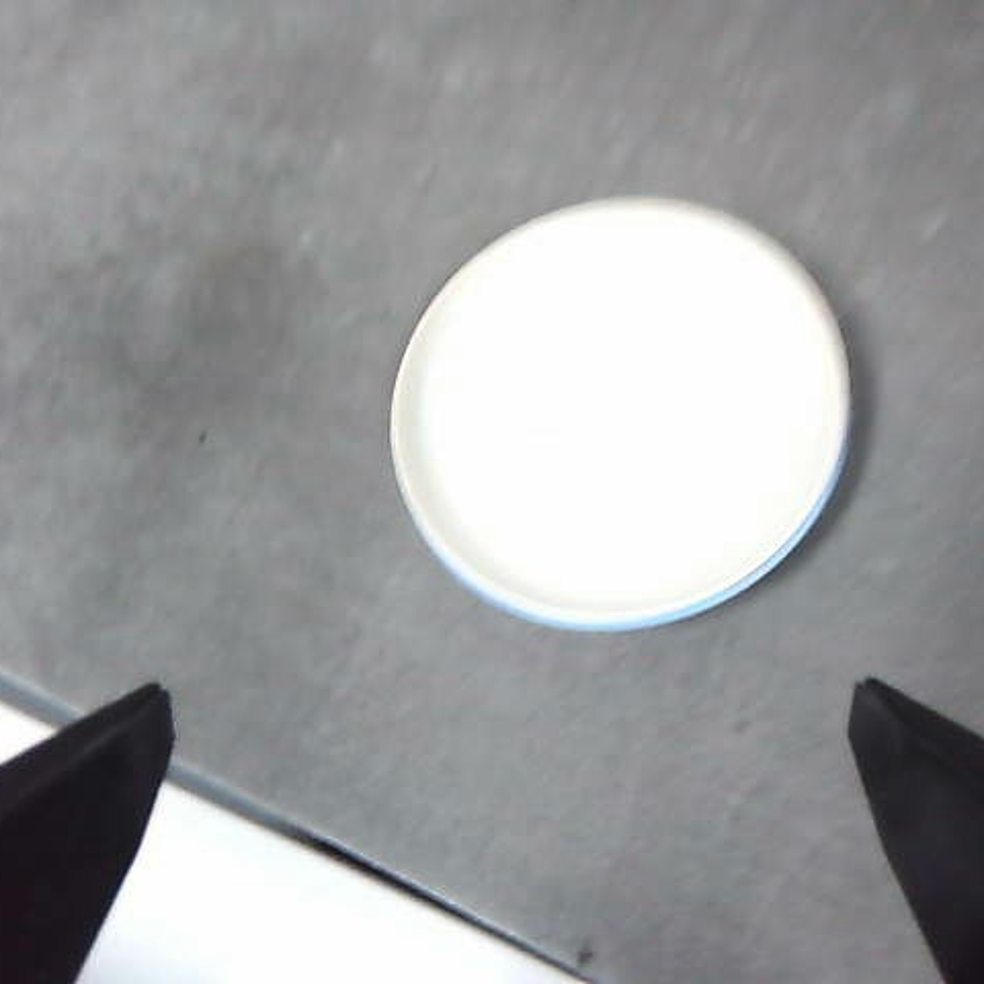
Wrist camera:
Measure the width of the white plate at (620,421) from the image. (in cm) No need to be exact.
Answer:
21 cm
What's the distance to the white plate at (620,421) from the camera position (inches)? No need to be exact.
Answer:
17 in
